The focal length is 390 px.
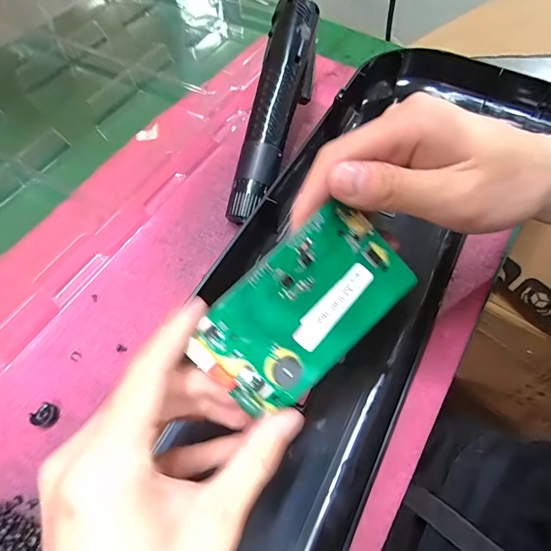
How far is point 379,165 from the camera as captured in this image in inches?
6.82

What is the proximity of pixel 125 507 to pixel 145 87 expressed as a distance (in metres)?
0.408

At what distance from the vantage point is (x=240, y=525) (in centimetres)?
14.9

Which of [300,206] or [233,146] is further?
[233,146]

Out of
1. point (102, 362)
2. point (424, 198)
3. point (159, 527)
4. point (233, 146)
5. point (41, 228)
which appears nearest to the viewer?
point (159, 527)

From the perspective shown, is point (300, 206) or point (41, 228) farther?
point (41, 228)

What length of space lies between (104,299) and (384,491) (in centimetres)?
22.8

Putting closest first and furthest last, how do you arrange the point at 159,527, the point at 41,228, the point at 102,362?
1. the point at 159,527
2. the point at 102,362
3. the point at 41,228

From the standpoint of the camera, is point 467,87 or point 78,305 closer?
point 78,305

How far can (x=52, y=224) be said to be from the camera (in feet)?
1.068

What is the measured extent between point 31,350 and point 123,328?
6.2cm

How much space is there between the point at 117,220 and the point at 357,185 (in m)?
0.222

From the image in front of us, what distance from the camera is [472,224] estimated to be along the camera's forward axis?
0.173 meters

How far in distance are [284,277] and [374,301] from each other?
0.158ft

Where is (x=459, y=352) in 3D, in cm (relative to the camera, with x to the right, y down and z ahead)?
(12.7, 5.3, 26.7)

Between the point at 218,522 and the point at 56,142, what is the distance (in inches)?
13.80

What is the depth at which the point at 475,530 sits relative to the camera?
0.344 metres

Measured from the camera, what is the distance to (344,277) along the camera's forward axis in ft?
0.629

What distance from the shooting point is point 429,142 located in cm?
16.5

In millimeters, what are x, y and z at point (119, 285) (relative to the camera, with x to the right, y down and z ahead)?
(-118, 8, 293)

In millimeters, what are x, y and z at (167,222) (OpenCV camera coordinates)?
(-90, -44, 324)

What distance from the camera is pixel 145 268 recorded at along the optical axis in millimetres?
300

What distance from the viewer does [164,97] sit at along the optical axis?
0.410 meters
